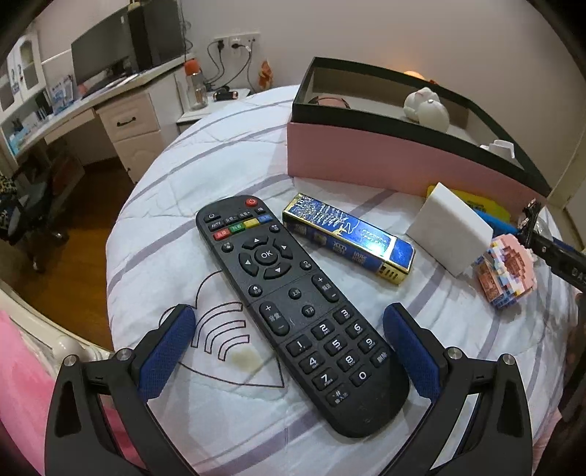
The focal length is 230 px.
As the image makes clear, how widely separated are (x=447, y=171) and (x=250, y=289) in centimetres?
16.0

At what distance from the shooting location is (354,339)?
88mm

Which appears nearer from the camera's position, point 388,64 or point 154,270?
point 154,270

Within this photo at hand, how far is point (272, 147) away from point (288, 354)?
0.539 feet

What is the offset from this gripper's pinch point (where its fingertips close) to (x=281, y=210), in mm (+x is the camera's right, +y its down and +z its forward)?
(-3, -54, 12)

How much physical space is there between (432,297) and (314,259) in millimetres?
73

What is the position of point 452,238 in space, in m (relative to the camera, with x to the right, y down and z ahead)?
(0.099, -0.001, 0.108)

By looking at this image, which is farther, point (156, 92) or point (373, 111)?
point (156, 92)

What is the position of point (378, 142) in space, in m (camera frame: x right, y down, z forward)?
(0.061, -0.066, 0.131)

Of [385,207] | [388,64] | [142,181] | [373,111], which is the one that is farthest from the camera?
[388,64]

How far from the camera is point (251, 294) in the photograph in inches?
3.85

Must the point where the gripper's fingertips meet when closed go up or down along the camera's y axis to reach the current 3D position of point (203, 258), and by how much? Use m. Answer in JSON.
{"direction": "up", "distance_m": 0.025}

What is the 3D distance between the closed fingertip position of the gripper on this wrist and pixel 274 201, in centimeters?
6.3

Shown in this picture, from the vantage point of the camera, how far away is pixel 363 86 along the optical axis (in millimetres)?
266

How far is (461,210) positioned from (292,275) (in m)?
0.106

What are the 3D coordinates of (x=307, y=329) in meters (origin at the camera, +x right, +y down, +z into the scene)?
(0.009, 0.037, 0.089)

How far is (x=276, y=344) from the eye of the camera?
85 millimetres

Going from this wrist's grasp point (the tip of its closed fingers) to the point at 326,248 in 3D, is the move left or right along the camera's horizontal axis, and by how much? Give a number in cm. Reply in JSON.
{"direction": "right", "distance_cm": 2.2}

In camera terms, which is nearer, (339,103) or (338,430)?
(338,430)

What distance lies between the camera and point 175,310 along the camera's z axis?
0.092m

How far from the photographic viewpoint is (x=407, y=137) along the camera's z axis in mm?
124

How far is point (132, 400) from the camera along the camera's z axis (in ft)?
0.136

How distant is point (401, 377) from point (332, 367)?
3.4 cm

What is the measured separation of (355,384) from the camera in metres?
0.075

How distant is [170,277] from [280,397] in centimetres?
8.4

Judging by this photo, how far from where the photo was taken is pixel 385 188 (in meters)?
0.159

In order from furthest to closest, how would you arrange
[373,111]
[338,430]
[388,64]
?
[388,64] > [373,111] > [338,430]
